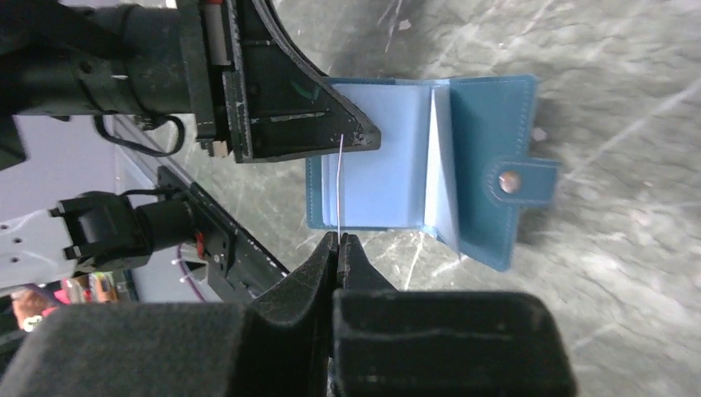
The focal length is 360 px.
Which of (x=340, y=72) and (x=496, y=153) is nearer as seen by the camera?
(x=496, y=153)

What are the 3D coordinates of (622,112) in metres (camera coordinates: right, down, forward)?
(0.128, -0.041, 0.172)

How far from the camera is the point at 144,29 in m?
0.179

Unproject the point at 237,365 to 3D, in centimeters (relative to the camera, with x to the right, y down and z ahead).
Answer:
(-1.1, 1.6, 3.3)

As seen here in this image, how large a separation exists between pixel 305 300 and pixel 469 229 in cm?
15.6

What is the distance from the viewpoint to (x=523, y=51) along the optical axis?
0.194 meters

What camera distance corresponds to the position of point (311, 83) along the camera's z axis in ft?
0.640

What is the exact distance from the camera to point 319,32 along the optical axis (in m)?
0.287

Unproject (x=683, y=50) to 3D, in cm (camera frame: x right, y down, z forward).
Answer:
(14.2, -6.4, 15.4)

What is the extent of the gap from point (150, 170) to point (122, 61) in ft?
1.448

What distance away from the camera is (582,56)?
0.584 feet

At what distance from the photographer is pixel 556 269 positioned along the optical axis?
0.673 feet

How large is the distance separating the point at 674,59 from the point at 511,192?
0.088 m

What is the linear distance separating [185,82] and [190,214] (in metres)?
0.323

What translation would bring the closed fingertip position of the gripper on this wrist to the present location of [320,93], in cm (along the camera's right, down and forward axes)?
(-1.5, -7.6, 4.9)

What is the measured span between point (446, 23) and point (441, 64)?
0.024 metres

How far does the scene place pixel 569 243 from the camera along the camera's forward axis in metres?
0.198

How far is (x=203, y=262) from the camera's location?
0.498m

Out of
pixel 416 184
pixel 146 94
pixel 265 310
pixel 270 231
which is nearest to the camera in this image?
pixel 265 310

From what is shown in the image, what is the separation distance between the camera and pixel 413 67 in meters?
0.239

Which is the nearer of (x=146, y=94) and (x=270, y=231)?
(x=146, y=94)

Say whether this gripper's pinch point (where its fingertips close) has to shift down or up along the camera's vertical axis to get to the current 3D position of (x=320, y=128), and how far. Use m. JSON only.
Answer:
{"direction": "up", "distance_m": 0.058}

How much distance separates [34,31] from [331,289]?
184 mm

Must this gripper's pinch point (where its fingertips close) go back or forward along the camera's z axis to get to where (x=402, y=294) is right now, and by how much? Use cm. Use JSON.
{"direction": "back", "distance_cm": 11.4}

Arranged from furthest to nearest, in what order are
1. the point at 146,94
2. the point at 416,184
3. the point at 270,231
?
the point at 270,231 → the point at 416,184 → the point at 146,94

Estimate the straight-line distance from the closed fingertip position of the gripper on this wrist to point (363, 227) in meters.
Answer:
0.092
